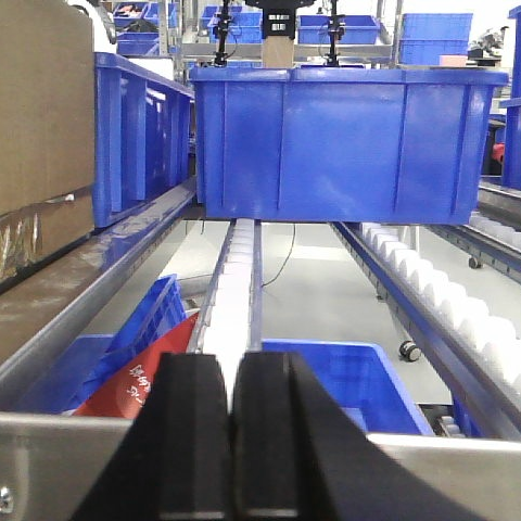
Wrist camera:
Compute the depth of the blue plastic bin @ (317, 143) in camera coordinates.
62.5 centimeters
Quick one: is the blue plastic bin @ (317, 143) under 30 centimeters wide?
yes
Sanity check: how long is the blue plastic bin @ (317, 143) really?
33.2 centimeters
